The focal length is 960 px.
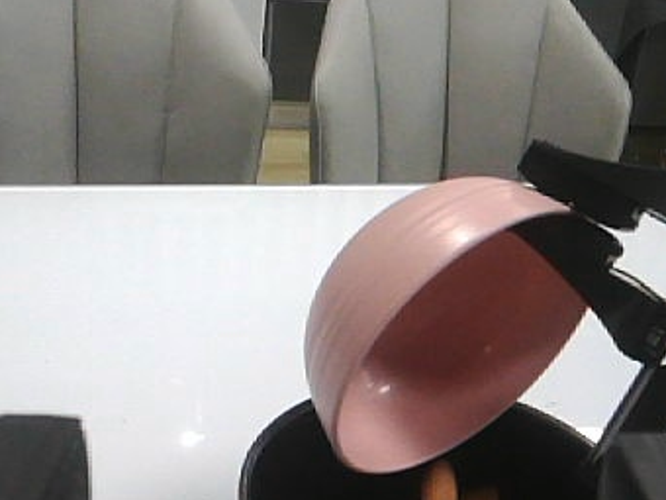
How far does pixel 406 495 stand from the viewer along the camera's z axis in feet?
1.573

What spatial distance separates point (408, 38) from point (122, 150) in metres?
0.415

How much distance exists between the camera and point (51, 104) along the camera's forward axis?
1.236 meters

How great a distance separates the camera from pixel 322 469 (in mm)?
456

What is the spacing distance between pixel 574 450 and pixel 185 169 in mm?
914

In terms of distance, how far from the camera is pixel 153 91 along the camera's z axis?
4.107 feet

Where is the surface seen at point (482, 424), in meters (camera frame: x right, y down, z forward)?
(0.065, 0.075, 0.413)

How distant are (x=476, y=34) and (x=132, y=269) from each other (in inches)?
30.52

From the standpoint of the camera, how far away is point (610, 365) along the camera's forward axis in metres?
0.671

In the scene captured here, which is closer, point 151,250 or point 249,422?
point 249,422

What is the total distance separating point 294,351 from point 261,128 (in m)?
0.626

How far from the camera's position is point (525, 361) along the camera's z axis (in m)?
0.414

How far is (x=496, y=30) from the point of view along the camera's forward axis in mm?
1345

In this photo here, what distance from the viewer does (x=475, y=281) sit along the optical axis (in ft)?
1.327

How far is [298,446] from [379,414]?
0.056 m

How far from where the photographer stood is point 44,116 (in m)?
1.234

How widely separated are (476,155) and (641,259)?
55.1 cm

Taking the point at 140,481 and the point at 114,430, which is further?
the point at 114,430

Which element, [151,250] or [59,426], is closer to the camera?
[59,426]

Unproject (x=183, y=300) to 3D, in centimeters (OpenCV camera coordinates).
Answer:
(-10.9, 3.7, 69.7)

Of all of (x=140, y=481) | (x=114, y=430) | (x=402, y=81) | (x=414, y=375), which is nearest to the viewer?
(x=414, y=375)

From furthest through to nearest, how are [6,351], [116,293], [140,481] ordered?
[116,293], [6,351], [140,481]

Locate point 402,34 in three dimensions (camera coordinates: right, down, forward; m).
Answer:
(0.095, -0.294, 1.314)
